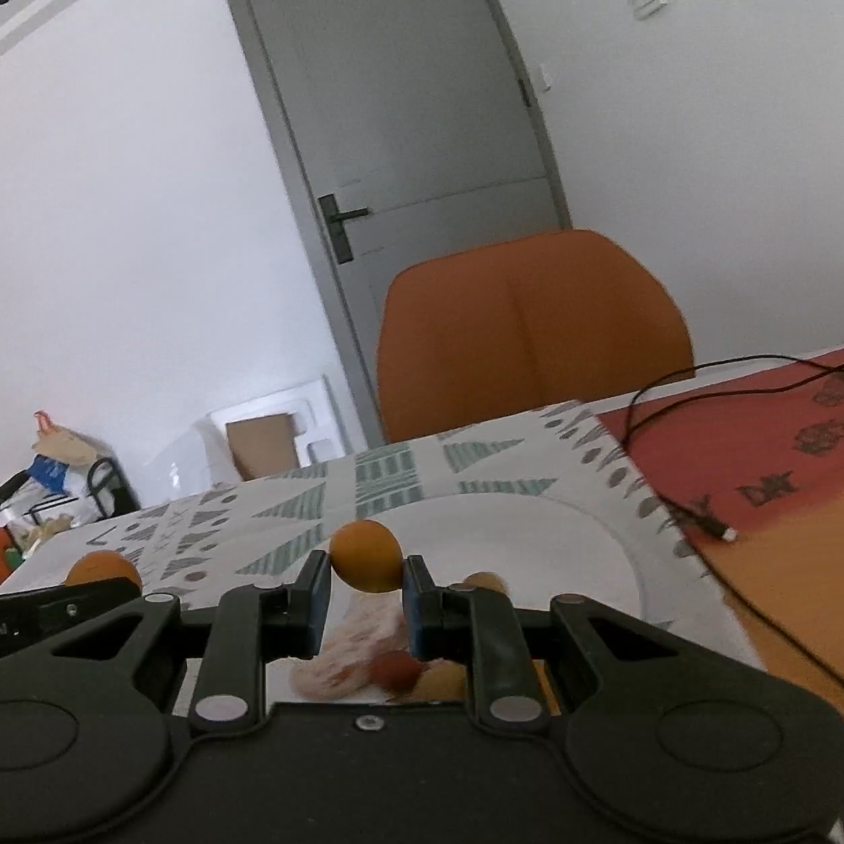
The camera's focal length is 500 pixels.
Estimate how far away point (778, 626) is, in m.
0.170
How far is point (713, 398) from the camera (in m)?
0.399
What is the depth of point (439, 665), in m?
0.208
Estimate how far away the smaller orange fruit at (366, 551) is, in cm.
14.4
